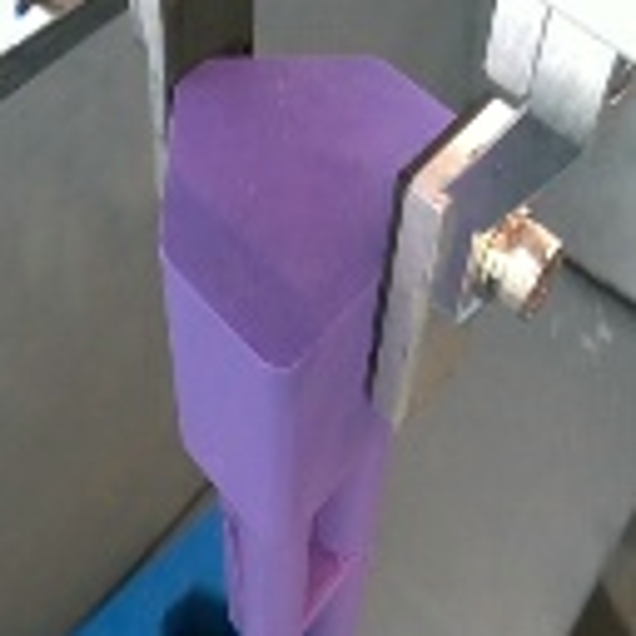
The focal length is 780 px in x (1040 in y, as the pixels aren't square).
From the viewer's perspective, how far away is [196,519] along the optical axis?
1.558ft

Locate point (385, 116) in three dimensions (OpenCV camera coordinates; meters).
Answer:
(0.012, -0.027, 0.144)

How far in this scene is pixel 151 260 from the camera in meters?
0.47

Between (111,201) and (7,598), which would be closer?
(7,598)

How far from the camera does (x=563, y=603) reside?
0.47 m

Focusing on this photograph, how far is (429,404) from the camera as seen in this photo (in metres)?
0.54

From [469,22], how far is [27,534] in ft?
1.50

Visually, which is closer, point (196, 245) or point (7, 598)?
point (196, 245)

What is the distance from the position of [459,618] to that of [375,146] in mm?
360

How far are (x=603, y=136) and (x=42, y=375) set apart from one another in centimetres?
42.8

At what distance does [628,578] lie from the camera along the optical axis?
0.47 meters

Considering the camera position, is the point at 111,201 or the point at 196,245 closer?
the point at 196,245

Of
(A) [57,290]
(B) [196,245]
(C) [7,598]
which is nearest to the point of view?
(B) [196,245]

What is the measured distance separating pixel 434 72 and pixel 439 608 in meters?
0.32

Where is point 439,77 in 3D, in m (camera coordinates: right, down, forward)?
(0.093, -0.138, 0.630)

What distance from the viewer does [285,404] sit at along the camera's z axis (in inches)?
4.77

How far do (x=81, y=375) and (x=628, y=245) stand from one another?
1.301 feet

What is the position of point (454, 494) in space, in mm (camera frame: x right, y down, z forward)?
(87, 85, 501)

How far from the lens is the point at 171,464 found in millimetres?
468

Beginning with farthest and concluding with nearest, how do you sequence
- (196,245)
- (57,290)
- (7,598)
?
1. (57,290)
2. (7,598)
3. (196,245)

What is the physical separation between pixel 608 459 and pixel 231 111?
1.470 feet

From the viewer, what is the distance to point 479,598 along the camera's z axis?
463 mm

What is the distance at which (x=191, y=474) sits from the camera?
475mm
